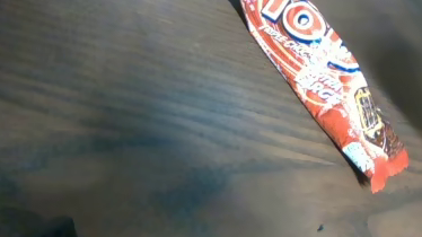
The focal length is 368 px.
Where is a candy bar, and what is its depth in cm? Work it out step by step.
Location: (319, 74)
Edge pixels: (296, 93), (351, 52)
Size in the image = √((351 − 296)² + (93 − 52)²) = 69 px
True size ≈ 4.5 cm
Distance = focal length × true size / size in the image = 368 × 4.5 / 69 = 24.0 cm
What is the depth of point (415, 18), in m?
0.34
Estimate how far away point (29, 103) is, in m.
0.18
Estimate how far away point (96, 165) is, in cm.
17.9
